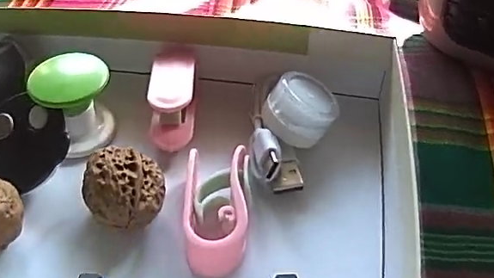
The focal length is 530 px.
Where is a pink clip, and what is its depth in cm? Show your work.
Position in the image: (217, 202)
Edge pixels: (183, 211), (247, 211)
Size in the image = 247 − 183 = 64 px
True size ≈ 2.1 cm
Distance from the camera = focal length × true size / size in the image = 530 × 2.1 / 64 = 17.4 cm
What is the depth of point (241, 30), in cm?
22.2
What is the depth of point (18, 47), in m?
0.239
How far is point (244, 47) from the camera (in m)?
0.227
